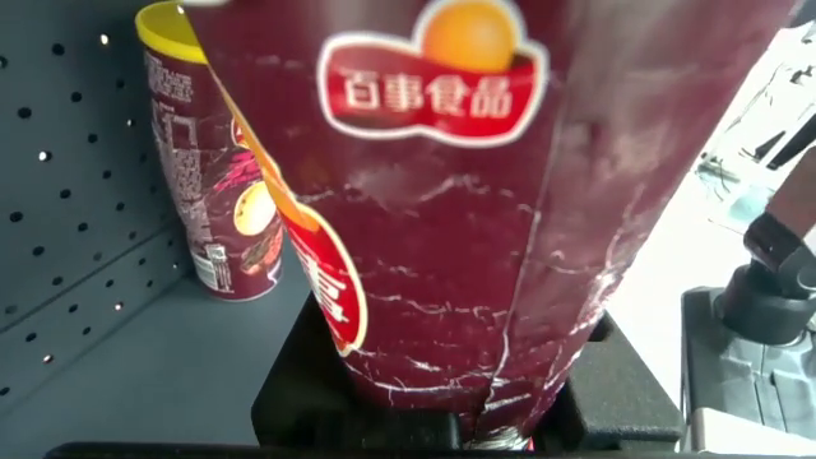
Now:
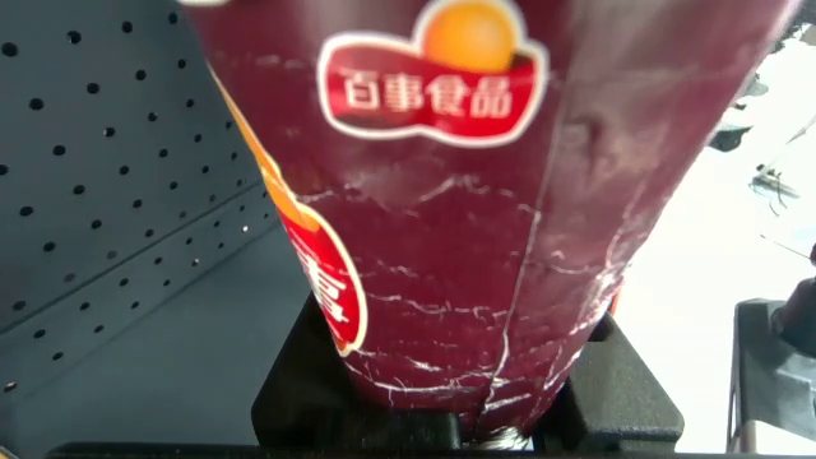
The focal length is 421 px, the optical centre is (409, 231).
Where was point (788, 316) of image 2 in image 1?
[728, 302]
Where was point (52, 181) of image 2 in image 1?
out of view
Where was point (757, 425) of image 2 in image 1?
[705, 412]
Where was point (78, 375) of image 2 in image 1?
out of view
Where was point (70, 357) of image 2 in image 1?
out of view
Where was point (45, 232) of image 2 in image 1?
out of view
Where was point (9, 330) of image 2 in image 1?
out of view
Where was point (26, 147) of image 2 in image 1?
out of view
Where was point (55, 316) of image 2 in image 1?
out of view
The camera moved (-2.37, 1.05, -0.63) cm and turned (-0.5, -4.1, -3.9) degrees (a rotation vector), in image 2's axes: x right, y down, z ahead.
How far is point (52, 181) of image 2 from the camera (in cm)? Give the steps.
Match in image 1: out of view, so can't triangulate
Estimated depth ~ 21.1 cm
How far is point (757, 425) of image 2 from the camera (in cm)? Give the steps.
Match in image 1: (705, 412)
Lens distortion: small
Corrected for the turn = (705, 412) rotated by (0.5, 4.1, 3.9) degrees = (737, 439)
Parallax in x = 737 - 757 = -20 px
Pixels from centre = 737 - 409 = 328 px
Depth = (focal length * move right - pixels from centre * move ahead) / parallax = (421 * (-2.37) - 328 * (-0.63)) / (-20) = (-997.77 - (-206.64)) / (-20) = -791.13 / (-20) = 39.6 cm
